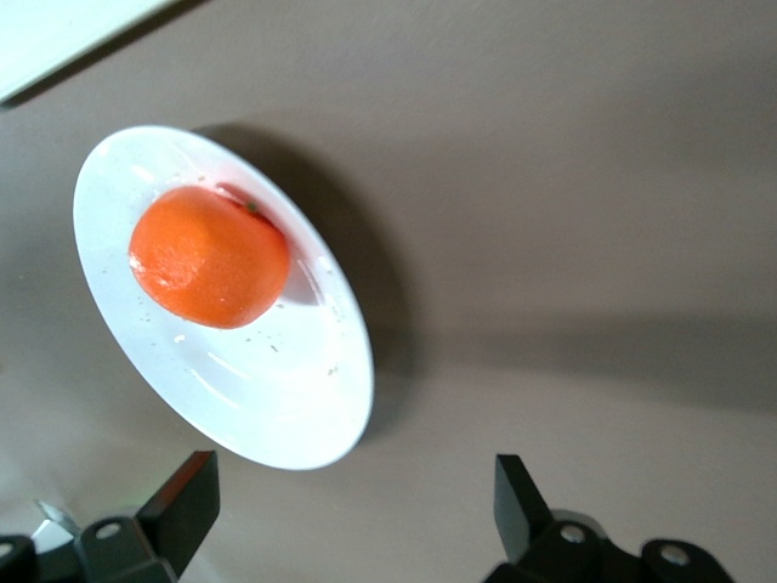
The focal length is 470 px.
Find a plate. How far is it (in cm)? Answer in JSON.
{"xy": [267, 389], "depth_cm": 31.9}
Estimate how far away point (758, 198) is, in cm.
15.4
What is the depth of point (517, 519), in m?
0.120
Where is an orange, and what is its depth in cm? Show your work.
Location: (209, 258)
Endpoints: (156, 201), (264, 313)
Apparent size = sqrt((264 - 156)^2 + (313 - 201)^2) = 156 px
Actual size ≈ 7.2 cm
Distance from the camera = focal length * actual size / apparent size = 470 * 7.2 / 156 = 21.7 cm
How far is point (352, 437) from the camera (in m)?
0.253
